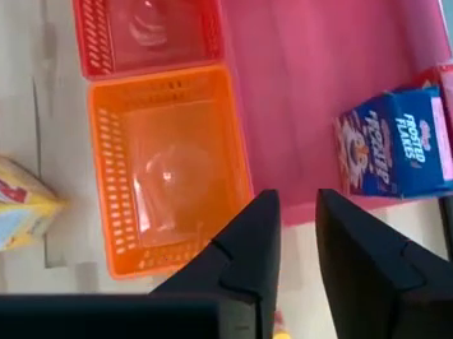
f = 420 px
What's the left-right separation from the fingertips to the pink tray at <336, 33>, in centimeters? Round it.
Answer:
right by 6 centimeters
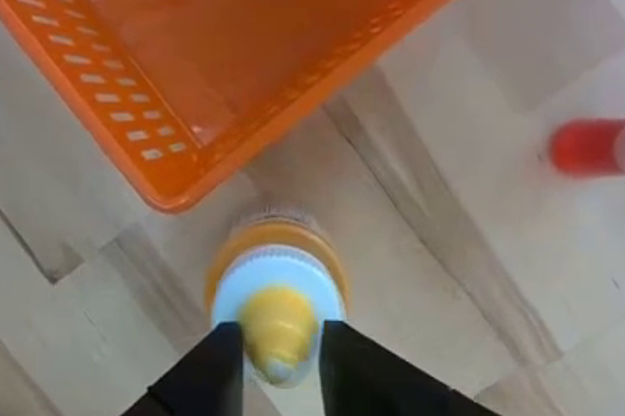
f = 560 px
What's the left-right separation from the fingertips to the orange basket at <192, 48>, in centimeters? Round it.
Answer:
left by 3 centimeters
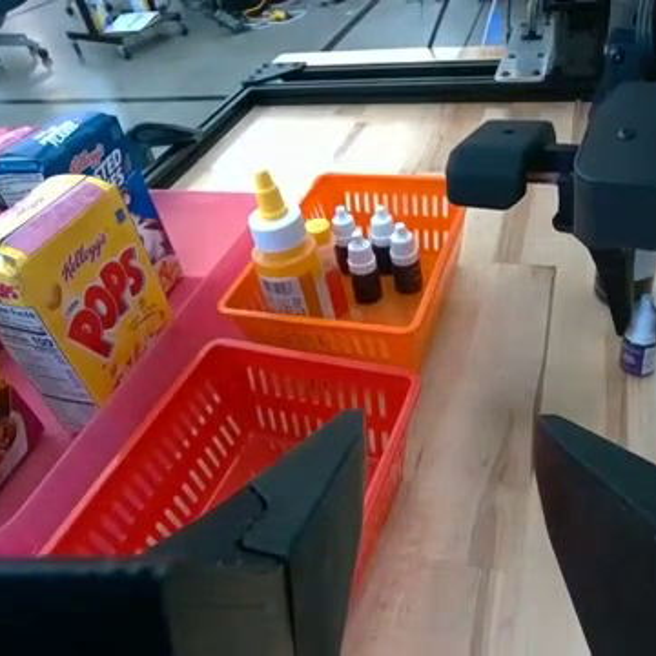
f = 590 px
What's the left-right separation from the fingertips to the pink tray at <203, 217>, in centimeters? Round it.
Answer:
left by 15 centimeters
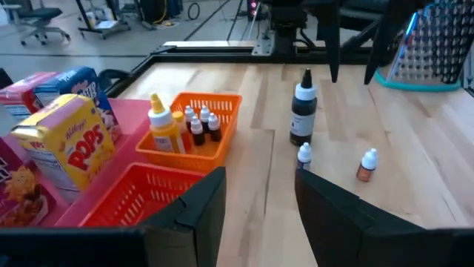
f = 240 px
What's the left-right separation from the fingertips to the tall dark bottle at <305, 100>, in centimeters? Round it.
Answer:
right by 8 centimeters
